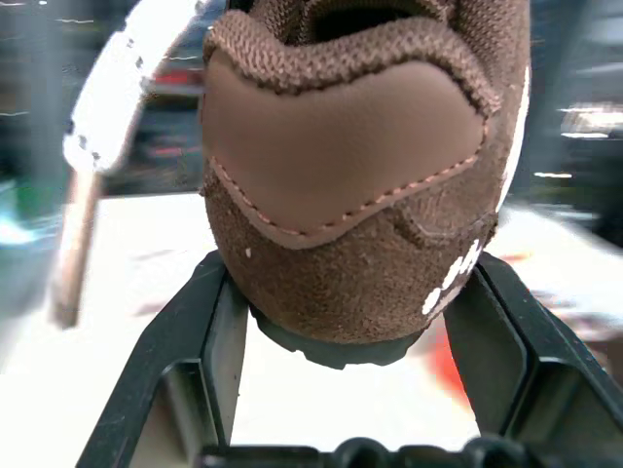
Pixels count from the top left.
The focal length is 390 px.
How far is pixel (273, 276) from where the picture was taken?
7 cm

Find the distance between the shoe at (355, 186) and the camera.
6 cm

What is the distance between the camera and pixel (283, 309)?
7 cm

